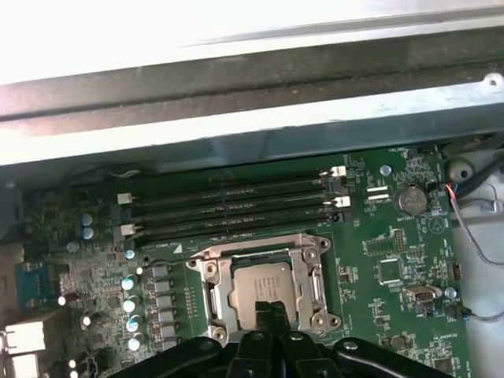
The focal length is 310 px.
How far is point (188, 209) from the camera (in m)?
0.218
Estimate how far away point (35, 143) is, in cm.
7.2
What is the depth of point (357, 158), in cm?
22.5
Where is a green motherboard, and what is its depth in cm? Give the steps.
Location: (118, 242)
Edges: (23, 291), (456, 260)
Size in pixels = sqrt((456 - 23)**2 + (291 - 260)**2) = 434 px
Real size ~ 30.3 cm
Depth = focal length * real size / size in pixels = 310 * 30.3 / 434 = 21.6 cm
